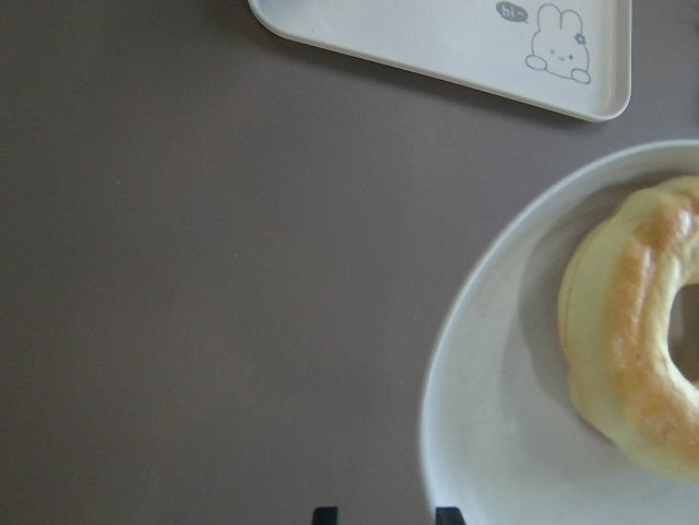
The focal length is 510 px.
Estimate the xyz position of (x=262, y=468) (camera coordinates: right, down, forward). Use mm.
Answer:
(-52, 121, 302)

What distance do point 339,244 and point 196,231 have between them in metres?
0.091

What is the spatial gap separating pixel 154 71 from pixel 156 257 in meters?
0.119

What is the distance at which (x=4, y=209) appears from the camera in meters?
0.288

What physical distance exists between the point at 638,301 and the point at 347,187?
19.8 centimetres

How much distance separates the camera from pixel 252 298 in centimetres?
31.6

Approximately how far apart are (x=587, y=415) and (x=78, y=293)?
0.886 ft

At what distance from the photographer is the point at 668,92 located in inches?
17.01

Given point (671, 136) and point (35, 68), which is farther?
point (671, 136)

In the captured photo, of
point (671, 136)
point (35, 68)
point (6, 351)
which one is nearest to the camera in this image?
point (6, 351)

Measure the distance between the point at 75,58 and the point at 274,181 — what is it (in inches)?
5.53

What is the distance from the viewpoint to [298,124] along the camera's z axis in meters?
0.342

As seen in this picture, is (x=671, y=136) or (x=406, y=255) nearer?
(x=406, y=255)

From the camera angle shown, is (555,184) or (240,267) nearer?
(240,267)

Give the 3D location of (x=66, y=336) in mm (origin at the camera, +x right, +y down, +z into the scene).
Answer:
(-160, 40, 286)

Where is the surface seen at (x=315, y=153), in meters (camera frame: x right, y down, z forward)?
(-0.023, -0.075, 0.341)

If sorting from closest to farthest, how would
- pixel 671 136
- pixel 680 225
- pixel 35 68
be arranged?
pixel 680 225 < pixel 35 68 < pixel 671 136

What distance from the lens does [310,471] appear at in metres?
0.309

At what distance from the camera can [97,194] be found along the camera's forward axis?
302 mm

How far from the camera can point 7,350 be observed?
277mm

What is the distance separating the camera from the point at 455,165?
1.206 ft

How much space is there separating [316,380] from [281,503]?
0.244ft

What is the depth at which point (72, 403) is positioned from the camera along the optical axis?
28.2 cm
